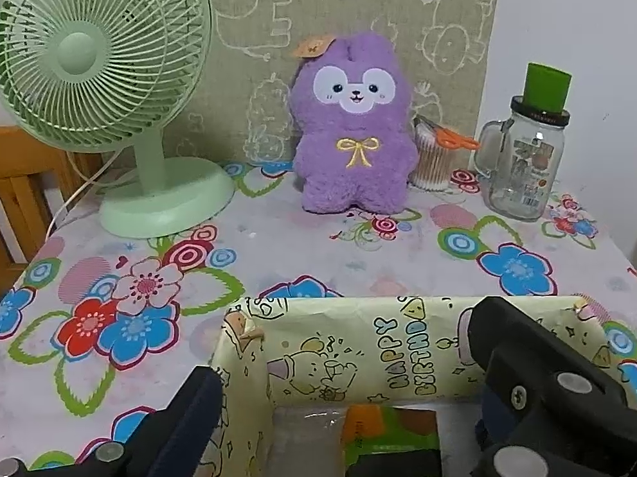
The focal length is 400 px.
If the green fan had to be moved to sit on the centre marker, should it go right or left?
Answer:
right
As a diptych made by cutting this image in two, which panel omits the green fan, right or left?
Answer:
right
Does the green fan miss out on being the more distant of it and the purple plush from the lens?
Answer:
yes
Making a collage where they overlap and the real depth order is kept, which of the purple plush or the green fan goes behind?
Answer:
the purple plush
